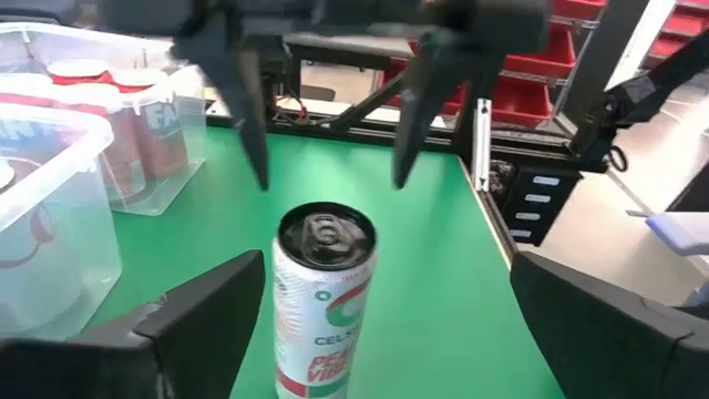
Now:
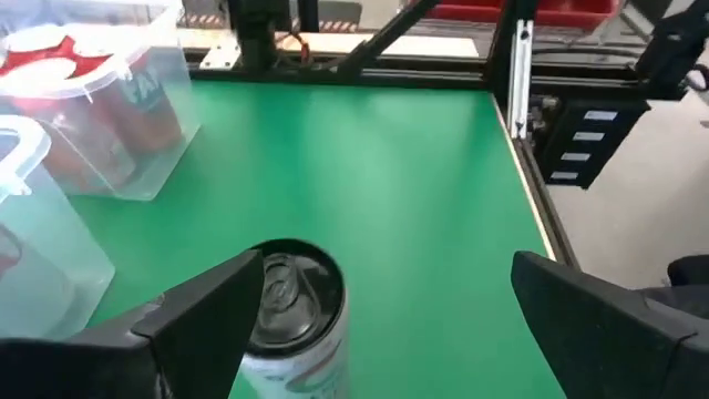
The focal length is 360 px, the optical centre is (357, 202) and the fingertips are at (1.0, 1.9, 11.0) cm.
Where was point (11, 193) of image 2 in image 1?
[78, 171]
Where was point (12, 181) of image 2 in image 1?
[83, 159]
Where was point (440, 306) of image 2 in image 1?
[428, 317]
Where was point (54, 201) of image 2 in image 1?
[94, 191]
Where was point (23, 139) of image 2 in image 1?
[91, 130]
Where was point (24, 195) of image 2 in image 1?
[87, 173]
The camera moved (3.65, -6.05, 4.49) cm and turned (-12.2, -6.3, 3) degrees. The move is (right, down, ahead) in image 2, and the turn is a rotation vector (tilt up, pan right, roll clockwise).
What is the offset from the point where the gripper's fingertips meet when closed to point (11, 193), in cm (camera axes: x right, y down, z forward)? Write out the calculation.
In image 1: (78, 171)
Lens distortion: small
Corrected for the turn = (78, 171) rotated by (12.2, 6.3, -3) degrees = (125, 110)
Shift in x = 125 - 11 = 114 px
Pixels from centre = 125 - 357 = -232 px
Depth = (focal length * move right - pixels from centre * move ahead) / shift = (360 * 3.65 - (-232) * 4.49) / 114 = (1314 - (-1041.68)) / 114 = 2355.68 / 114 = 20.7 cm
Right of the camera ~ -20.2 cm
Down from the camera ~ -0.6 cm
Offset = (right, down, depth) - fingertips = (-20.2, -0.6, 20.7) - (1.0, 1.9, 11.0) = (-21.2, -2.5, 9.7) cm
Between the fingers? no
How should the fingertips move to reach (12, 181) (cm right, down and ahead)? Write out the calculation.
In image 1: (83, 159)
Lens distortion: small
Corrected for the turn = (83, 159) rotated by (12.2, 6.3, -3) degrees = (127, 98)
Shift in x = 127 - 12 = 115 px
Pixels from centre = 127 - 357 = -230 px
Depth = (focal length * move right - pixels from centre * move ahead) / shift = (360 * 3.65 - (-230) * 4.49) / 115 = (1314 - (-1032.7)) / 115 = 2346.7 / 115 = 20.4 cm
Right of the camera ~ -19.8 cm
Down from the camera ~ -1.2 cm
Offset = (right, down, depth) - fingertips = (-19.8, -1.2, 20.4) - (1.0, 1.9, 11.0) = (-20.8, -3.1, 9.4) cm
Between the fingers? no
